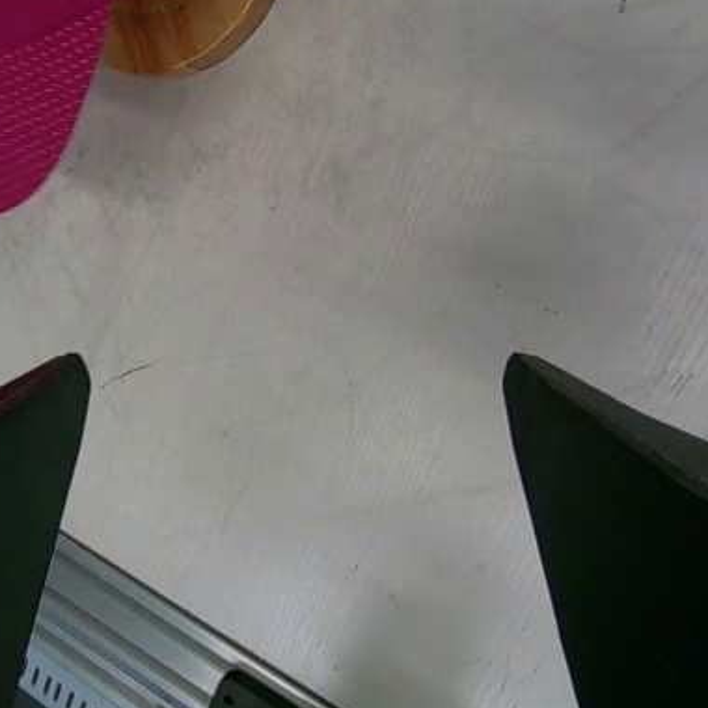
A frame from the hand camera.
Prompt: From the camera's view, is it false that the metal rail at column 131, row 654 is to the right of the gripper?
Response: Yes.

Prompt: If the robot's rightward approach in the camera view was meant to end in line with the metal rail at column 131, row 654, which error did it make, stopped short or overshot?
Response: Overshot.

